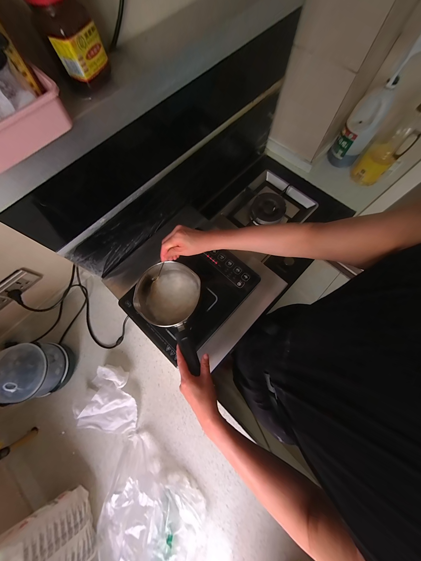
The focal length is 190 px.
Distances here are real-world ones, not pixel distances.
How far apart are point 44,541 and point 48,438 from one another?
0.242 m

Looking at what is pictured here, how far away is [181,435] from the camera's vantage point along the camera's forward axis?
59.8cm

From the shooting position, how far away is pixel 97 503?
0.555m

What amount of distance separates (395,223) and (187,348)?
1.354 feet

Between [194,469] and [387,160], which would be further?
[387,160]

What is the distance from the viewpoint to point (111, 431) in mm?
606

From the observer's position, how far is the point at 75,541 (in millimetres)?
479

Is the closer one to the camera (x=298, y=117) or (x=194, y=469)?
(x=194, y=469)

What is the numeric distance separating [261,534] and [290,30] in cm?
143.1

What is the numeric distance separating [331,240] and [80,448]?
2.949 ft

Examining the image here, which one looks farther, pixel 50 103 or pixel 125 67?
pixel 125 67

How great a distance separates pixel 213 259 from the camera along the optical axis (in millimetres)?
612

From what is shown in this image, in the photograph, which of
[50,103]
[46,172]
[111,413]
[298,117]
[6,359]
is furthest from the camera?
[298,117]

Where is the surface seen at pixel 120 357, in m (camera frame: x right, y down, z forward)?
(-0.314, 0.268, 0.671)

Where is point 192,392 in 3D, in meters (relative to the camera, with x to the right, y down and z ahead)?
(-0.036, 0.225, 0.388)

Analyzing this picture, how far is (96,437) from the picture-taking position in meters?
0.612

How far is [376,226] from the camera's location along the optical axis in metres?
0.258

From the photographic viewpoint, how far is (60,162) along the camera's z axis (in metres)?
0.357

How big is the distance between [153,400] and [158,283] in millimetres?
387

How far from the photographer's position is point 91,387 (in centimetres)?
63.7

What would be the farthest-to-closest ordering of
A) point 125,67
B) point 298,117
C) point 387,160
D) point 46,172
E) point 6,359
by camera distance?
point 298,117, point 387,160, point 6,359, point 125,67, point 46,172

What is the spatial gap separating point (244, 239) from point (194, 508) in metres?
0.727

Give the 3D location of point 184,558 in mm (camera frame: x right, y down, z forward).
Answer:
(-68, 737, 512)
